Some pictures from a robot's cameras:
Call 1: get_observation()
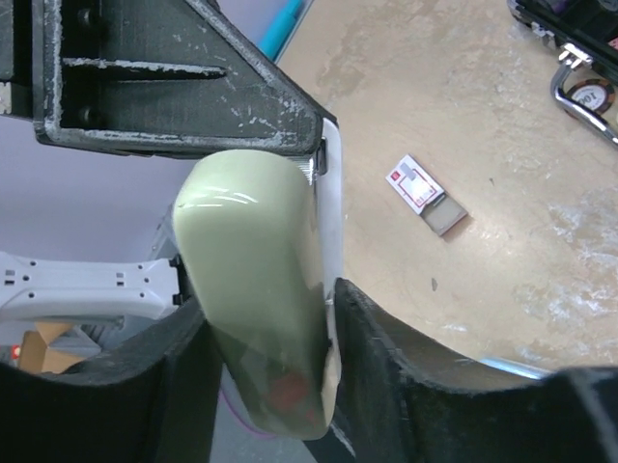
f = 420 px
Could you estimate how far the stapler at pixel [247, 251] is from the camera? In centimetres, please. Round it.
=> 9 centimetres
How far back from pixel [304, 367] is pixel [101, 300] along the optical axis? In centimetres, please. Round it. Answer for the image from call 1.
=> 32 centimetres
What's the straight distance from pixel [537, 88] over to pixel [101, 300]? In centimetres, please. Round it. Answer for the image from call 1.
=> 51 centimetres
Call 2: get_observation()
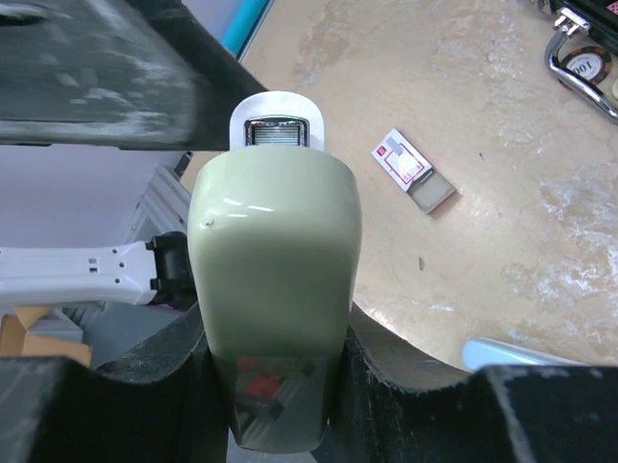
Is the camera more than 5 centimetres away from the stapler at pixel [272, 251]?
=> Yep
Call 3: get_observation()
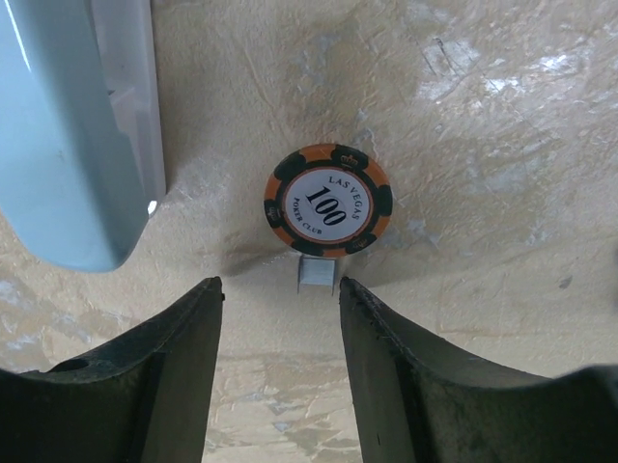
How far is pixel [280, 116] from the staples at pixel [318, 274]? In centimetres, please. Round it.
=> 6 centimetres
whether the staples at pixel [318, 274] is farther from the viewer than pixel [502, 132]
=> Yep
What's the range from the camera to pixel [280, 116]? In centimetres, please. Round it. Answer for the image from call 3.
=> 12 centimetres
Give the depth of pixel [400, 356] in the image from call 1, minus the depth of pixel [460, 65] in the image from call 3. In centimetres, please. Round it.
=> -3 centimetres
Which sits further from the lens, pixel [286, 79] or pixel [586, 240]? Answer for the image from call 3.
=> Pixel [586, 240]
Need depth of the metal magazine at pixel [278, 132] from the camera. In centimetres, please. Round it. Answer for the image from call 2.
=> 11 centimetres
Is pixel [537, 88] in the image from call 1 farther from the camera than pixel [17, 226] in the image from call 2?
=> Nope
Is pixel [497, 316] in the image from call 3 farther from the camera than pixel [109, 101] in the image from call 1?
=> Yep
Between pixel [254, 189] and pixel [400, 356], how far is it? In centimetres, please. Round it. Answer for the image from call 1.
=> 4 centimetres
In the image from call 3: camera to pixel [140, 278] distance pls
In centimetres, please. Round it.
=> 16 centimetres
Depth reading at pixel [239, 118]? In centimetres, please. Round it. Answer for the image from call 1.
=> 13 centimetres
